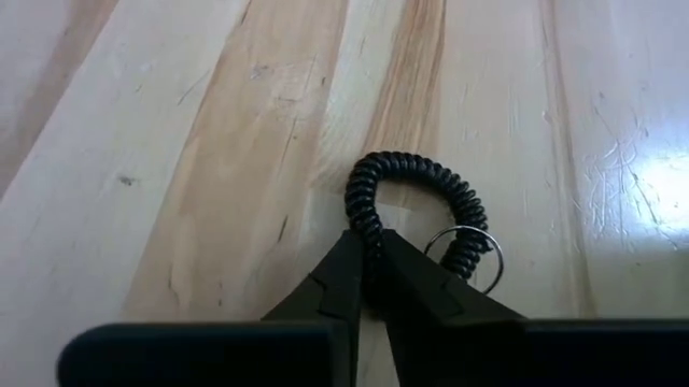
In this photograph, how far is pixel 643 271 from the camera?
0.123 meters

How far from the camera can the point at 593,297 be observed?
0.117 metres

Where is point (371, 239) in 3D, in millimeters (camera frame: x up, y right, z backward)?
(-13, 8, -103)

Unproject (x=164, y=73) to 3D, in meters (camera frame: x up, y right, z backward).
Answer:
(0.042, -0.063, -0.122)

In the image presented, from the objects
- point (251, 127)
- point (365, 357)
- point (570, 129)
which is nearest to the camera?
point (365, 357)

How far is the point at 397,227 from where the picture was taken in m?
0.113

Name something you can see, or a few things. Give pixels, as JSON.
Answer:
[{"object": "small metal ring", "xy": [474, 253]}]

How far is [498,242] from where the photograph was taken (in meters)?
0.118

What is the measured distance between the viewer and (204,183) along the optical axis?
110 millimetres

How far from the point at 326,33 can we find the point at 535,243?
0.111 m

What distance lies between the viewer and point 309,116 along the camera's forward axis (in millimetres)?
125

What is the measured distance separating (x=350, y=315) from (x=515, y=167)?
99 mm

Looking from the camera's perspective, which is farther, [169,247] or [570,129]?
[570,129]

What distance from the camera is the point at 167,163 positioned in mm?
111

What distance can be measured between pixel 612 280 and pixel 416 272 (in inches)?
3.55

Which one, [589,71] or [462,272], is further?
[589,71]

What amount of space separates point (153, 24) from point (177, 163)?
2.30 inches

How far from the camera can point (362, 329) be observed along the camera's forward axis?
10.2 centimetres
